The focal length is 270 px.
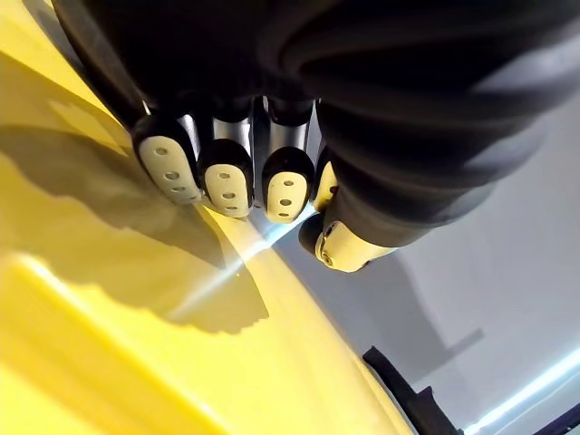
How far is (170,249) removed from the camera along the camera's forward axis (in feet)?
0.428

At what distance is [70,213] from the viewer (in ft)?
0.295

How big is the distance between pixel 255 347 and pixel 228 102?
10.5cm

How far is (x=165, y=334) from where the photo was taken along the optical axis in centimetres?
9.2

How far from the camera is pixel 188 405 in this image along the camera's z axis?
2.65 inches

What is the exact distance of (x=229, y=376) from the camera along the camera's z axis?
107 mm

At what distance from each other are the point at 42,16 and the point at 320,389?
25.7 cm

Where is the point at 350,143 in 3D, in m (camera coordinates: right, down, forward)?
(0.012, -0.019, 0.064)

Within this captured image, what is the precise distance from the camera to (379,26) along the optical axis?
49 mm

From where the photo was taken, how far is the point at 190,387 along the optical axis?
0.086 m

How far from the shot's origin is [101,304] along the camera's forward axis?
0.078 meters

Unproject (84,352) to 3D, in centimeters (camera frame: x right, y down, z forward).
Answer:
(-4.8, 2.9, 6.2)

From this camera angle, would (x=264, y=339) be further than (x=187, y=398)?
Yes

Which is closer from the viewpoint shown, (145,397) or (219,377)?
(145,397)

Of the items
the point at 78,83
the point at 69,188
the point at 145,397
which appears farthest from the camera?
the point at 78,83

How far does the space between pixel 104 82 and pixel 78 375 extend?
0.410ft

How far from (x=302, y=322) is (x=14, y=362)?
0.492ft

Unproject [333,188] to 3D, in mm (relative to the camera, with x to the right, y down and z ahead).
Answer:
(13, -13, 93)

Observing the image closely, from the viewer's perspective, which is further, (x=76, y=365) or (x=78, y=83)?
(x=78, y=83)

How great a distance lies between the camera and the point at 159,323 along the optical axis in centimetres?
9.3

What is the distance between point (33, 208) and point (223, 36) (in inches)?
2.78

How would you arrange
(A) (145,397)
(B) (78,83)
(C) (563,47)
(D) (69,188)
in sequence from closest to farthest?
(C) (563,47)
(A) (145,397)
(D) (69,188)
(B) (78,83)
